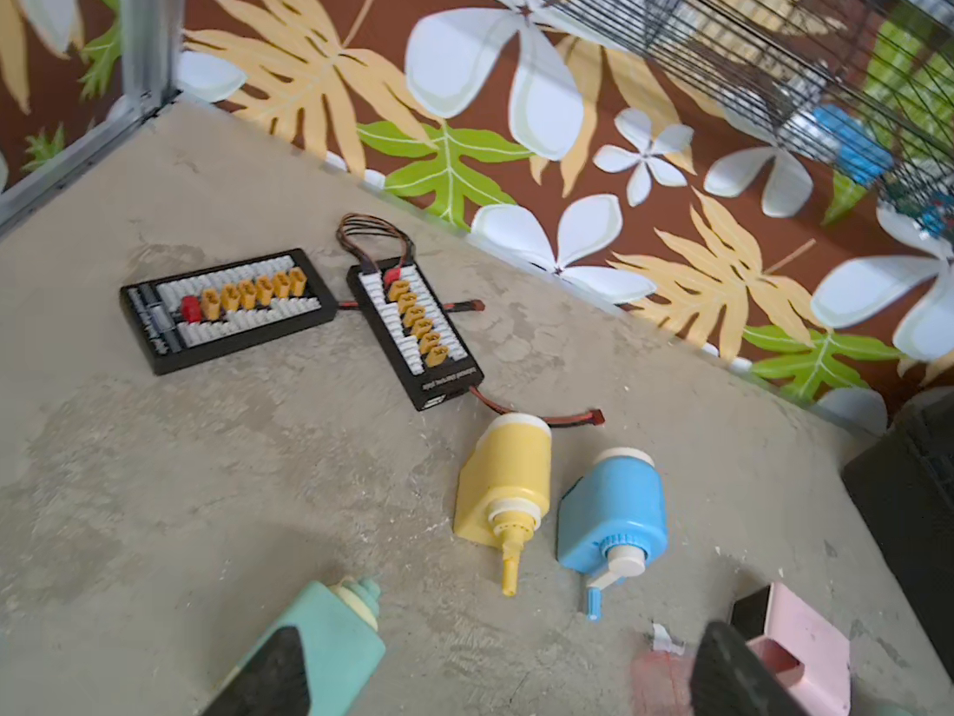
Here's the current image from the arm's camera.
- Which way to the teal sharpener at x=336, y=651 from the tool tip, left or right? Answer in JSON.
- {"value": "left"}
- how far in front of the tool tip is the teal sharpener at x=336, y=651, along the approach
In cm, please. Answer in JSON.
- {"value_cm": 12.6}
